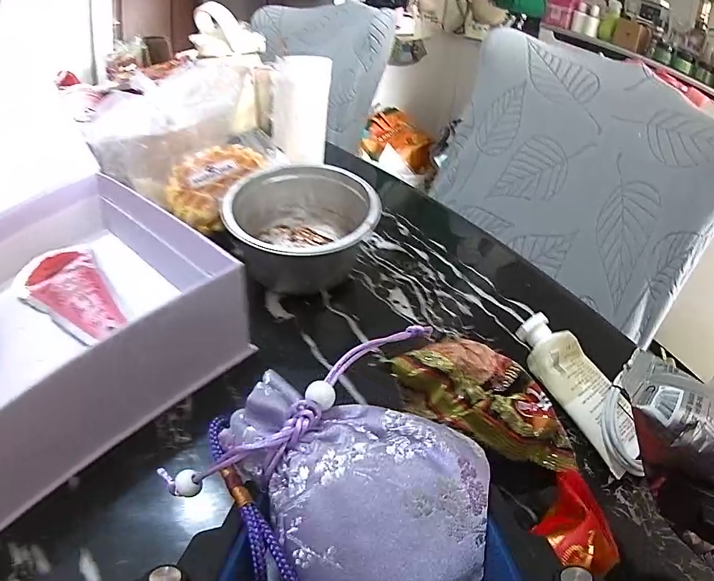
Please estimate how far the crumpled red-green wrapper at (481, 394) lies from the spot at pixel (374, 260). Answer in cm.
Around 17.4 cm.
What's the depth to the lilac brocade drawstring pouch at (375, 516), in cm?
The camera is 8.5 cm from the lilac brocade drawstring pouch at (375, 516).
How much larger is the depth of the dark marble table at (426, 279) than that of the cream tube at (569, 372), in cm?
Just about 9.1 cm.
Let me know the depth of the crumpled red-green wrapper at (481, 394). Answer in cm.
The crumpled red-green wrapper at (481, 394) sits about 17.1 cm away.
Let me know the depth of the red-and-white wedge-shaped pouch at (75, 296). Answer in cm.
Maybe 25.2 cm.
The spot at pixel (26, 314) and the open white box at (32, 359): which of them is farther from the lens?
The spot at pixel (26, 314), it's more distant.
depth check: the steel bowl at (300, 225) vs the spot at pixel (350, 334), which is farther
The steel bowl at (300, 225) is deeper.
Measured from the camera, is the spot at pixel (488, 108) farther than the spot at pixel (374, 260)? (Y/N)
Y
